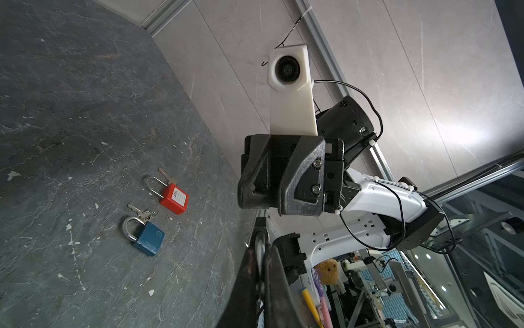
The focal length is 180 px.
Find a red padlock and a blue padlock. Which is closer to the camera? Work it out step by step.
Red padlock: at (175, 198), depth ≈ 34.9 cm
Blue padlock: at (148, 243), depth ≈ 27.1 cm
Depths: 27.1 < 34.9
Closer to the camera: blue padlock
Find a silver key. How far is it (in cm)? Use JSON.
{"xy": [172, 180], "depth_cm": 39.2}
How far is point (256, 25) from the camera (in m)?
0.629
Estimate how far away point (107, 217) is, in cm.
25.2
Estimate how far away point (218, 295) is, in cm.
35.5
